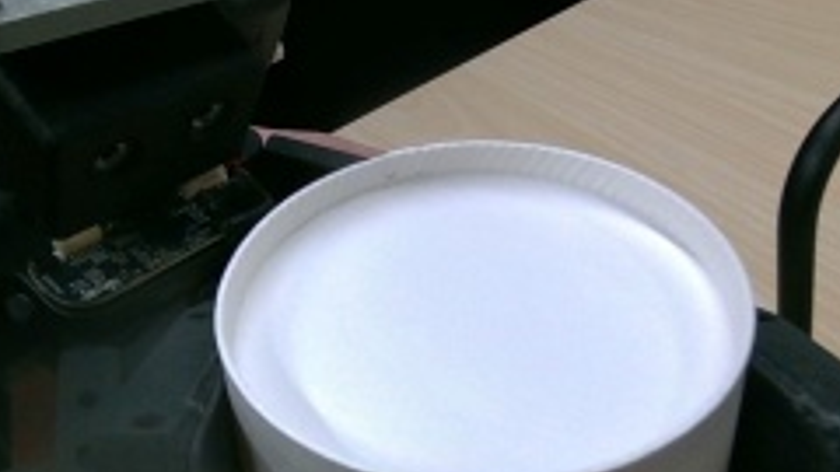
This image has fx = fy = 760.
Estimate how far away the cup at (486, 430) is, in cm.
7.3
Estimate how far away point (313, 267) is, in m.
0.08
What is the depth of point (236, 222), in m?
0.15
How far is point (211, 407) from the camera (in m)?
0.07
